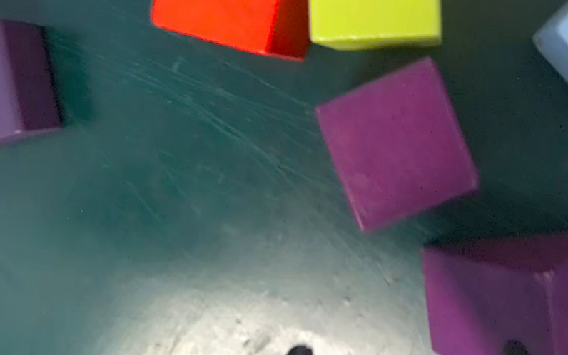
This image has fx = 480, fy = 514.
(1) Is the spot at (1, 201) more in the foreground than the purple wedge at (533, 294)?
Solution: No
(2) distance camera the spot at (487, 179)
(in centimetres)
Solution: 12.7 centimetres
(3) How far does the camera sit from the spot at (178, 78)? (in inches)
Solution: 5.9 inches
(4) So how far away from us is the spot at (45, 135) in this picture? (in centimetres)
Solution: 16.6 centimetres
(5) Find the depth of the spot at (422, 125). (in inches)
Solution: 4.0 inches
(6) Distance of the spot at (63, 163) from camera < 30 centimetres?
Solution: Yes
